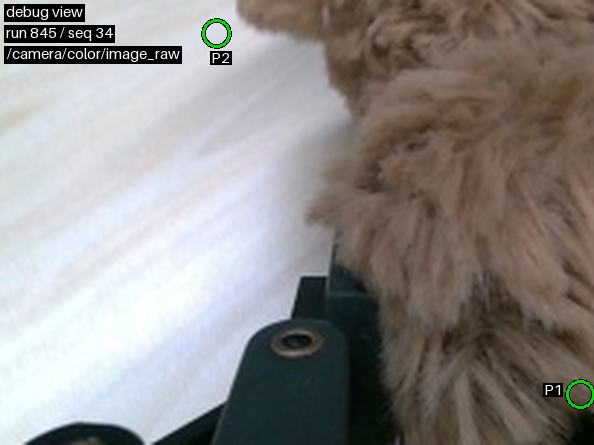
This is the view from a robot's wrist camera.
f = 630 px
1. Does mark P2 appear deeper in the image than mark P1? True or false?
true
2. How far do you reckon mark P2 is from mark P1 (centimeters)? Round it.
about 22 cm
